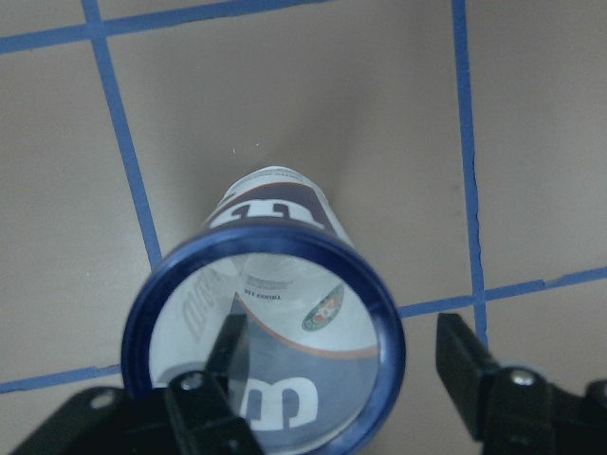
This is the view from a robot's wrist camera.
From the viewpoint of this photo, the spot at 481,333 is 14.3 in away.
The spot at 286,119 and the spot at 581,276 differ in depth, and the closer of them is the spot at 286,119.
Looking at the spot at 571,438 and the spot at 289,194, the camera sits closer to the spot at 571,438.
